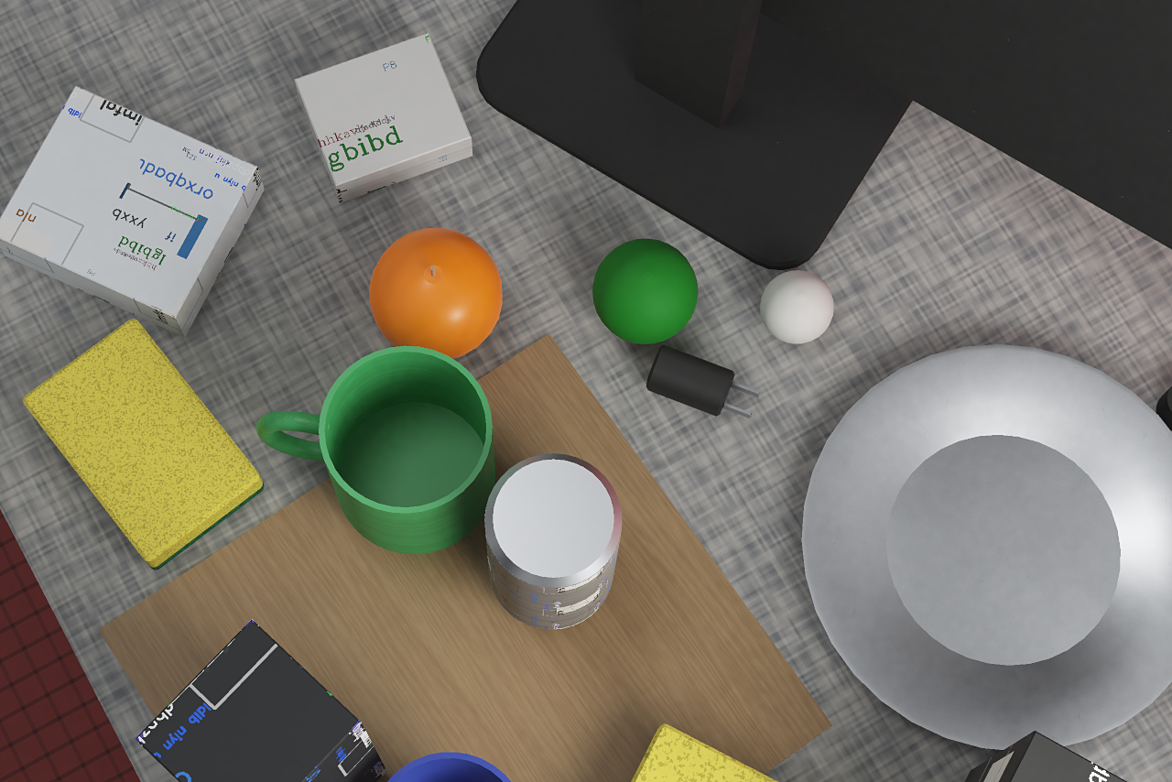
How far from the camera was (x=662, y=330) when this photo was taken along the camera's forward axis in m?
1.197

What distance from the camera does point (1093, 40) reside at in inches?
39.66

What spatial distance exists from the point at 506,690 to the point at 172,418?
8.94 inches

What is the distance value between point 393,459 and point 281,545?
0.245ft

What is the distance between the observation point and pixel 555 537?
1.077 m

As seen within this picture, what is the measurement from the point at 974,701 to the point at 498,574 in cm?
26.2

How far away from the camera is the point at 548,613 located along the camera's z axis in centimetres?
113.9

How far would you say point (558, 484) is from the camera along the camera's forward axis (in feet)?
3.559

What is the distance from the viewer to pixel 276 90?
127.2 centimetres

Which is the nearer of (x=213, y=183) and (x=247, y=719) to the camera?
(x=247, y=719)

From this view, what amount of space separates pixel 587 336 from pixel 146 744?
0.368 metres

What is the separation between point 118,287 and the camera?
1.199 meters

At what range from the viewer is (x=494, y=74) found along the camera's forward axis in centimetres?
126.7

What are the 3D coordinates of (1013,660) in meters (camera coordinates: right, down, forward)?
(0.224, 0.142, 1.187)

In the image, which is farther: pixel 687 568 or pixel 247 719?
pixel 687 568

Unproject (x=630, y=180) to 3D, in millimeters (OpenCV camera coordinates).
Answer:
(25, -116, 1251)
